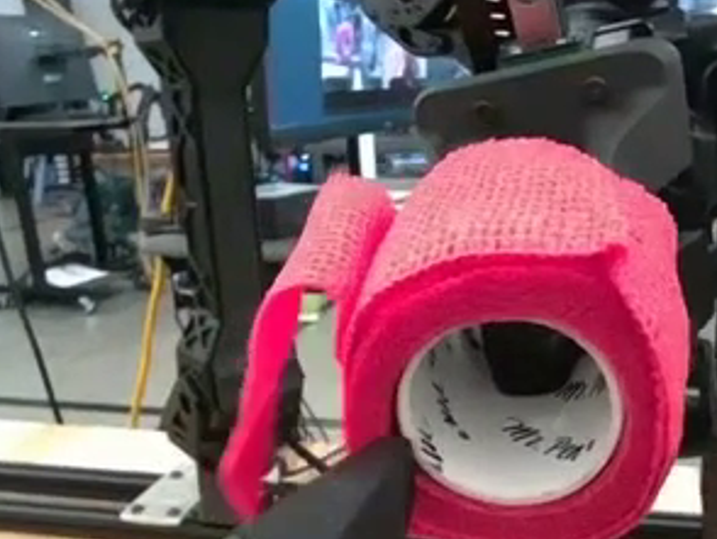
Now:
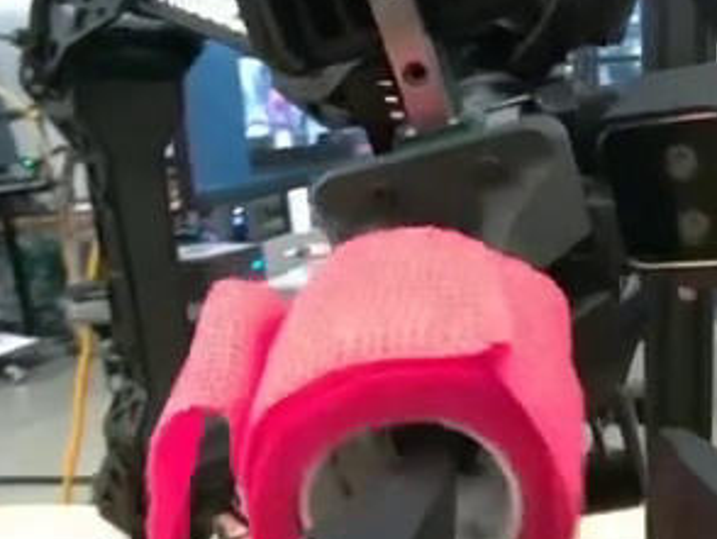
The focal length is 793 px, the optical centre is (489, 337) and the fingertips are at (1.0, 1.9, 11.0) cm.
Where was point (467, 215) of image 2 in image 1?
[572, 135]
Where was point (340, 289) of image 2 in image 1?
[452, 188]
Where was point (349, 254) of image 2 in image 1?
[461, 159]
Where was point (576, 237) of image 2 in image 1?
[678, 168]
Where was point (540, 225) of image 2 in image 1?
[644, 151]
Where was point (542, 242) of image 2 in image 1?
[648, 167]
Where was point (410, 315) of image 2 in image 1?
[524, 215]
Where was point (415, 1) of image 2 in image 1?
out of view
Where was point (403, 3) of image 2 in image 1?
out of view
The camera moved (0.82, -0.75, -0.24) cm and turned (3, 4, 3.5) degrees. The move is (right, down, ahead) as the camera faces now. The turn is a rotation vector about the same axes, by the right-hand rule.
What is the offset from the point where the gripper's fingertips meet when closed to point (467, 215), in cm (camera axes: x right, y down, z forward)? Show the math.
Same point in image 1: (572, 135)
Lens distortion: small
Without the rotation = (572, 135) rotated by (-3, -4, -3.5) degrees = (505, 177)
Parallax in x = 505 - 467 = 38 px
Pixels from centre = 505 - 489 = 16 px
Depth = (focal length · move right - pixels from centre · move ahead) / parallax = (793 · 0.82 - 16 · (-0.24)) / 38 = (650.26 - (-3.84)) / 38 = 654.1 / 38 = 17.2 cm
Right of the camera = (x - centre x) · depth / focal length = (467 - 489) · 17.2 / 793 = -0.5 cm
Down from the camera = (y - centre y) · depth / focal length = (215 - 337) · 17.2 / 793 = -2.6 cm
From the fingertips = (right, down, depth) - fingertips = (-0.5, -2.6, 17.2) - (1.0, 1.9, 11.0) = (-1.5, -4.5, 6.2) cm
Between the fingers? no
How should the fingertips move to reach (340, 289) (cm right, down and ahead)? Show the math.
Same point in image 1: (452, 188)
Lens distortion: small
Without the rotation = (452, 188) rotated by (-3, -4, -3.5) degrees = (389, 234)
Parallax in y = 234 - 289 = -55 px
Pixels from centre = 234 - 337 = -103 px
Depth = (focal length · move down - pixels from centre · move ahead) / parallax = (793 · (-0.75) - (-103) · (-0.24)) / (-55) = (-594.75 - 24.72) / (-55) = -619.47 / (-55) = 11.3 cm
Right of the camera = (x - centre x) · depth / focal length = (340 - 489) · 11.3 / 793 = -2.1 cm
Down from the camera = (y - centre y) · depth / focal length = (289 - 337) · 11.3 / 793 = -0.7 cm
From the fingertips = (right, down, depth) - fingertips = (-2.1, -0.7, 11.3) - (1.0, 1.9, 11.0) = (-3.1, -2.6, 0.3) cm
Between the fingers? no
